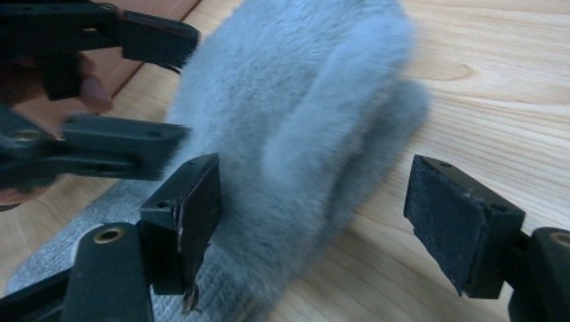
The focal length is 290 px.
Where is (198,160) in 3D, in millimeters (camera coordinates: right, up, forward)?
(-27, 0, 91)

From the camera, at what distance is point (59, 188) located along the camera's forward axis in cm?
22.1

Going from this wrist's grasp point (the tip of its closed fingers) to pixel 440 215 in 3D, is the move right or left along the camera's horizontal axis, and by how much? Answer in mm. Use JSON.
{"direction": "right", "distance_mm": 36}

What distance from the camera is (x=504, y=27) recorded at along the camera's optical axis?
0.544 ft

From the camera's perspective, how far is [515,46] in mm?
159

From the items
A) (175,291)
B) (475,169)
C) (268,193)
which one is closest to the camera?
(175,291)

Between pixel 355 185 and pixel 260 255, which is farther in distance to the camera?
pixel 355 185

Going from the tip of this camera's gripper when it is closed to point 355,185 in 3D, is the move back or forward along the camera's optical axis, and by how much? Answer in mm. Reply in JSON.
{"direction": "forward", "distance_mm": 23}

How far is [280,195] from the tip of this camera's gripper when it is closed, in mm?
13

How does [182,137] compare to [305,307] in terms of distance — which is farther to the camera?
[305,307]

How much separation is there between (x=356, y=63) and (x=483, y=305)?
10.5 centimetres

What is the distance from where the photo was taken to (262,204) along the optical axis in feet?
0.380

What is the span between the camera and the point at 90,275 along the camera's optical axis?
5.2 centimetres

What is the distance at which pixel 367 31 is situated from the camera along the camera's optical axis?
10.9 cm

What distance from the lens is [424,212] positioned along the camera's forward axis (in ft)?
0.300

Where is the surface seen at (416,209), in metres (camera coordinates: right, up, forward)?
(0.043, -0.016, 0.096)

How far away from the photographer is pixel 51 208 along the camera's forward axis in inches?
8.40

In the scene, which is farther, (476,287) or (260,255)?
(260,255)

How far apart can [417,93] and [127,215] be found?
0.143m

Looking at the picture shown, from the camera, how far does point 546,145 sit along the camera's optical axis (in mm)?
132

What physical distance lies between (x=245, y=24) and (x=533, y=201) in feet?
0.489

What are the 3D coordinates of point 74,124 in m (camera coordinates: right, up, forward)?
(-0.059, 0.010, 0.082)

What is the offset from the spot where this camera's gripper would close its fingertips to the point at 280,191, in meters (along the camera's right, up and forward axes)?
(-0.010, -0.005, 0.002)

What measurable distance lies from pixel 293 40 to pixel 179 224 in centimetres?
9.0

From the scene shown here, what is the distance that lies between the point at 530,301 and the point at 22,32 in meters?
0.199

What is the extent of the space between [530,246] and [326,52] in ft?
0.291

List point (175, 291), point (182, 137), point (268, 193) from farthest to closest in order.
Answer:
point (268, 193) > point (182, 137) > point (175, 291)
